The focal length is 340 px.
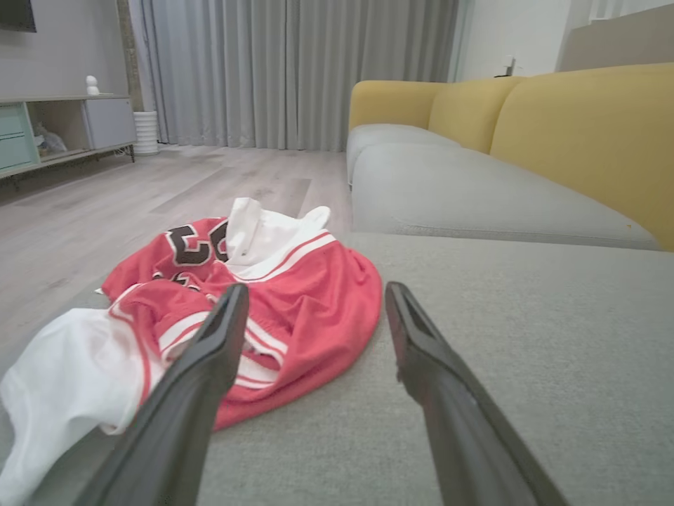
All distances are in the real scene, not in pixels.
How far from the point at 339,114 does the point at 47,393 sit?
3737 mm

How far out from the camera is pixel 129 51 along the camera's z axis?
274.1 cm

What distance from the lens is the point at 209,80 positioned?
11.306ft

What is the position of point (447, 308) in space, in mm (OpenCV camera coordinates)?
(98, 49, 308)

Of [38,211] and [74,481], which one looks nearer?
[74,481]

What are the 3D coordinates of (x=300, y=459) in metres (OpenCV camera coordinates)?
(-0.020, 0.114, 0.181)

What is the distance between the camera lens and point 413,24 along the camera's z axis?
3302mm

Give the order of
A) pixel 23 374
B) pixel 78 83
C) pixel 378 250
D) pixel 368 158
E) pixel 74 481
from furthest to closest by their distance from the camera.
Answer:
pixel 78 83 > pixel 368 158 > pixel 378 250 > pixel 23 374 > pixel 74 481

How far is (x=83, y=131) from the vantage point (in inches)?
85.09

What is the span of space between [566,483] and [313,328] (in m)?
0.17

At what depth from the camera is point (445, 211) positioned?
70.9 cm

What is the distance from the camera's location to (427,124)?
2.75 meters

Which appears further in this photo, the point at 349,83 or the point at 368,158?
the point at 349,83

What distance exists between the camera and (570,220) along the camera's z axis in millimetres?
705

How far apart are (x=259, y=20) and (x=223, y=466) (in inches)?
153.98

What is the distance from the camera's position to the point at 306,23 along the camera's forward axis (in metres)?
3.27

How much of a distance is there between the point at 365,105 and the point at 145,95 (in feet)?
7.54
